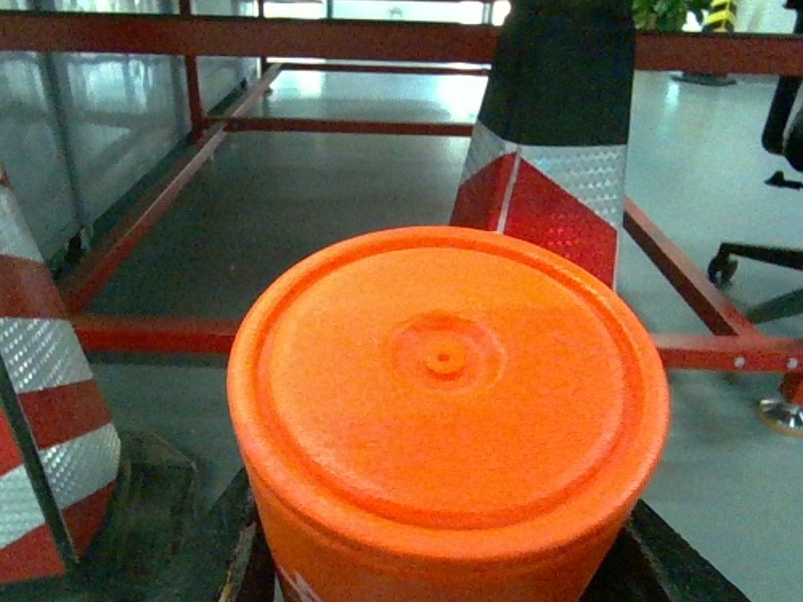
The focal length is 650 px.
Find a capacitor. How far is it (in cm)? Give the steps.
Pixel: (445, 408)
Edge pixels: (246, 469), (654, 469)
Apparent size = 654 - 246 = 408 px
True size ≈ 3.9 cm
Depth = focal length × true size / apparent size = 650 × 3.9 / 408 = 6.2 cm
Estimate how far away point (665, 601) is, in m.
0.067
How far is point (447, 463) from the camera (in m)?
0.061
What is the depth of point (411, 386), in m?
0.065
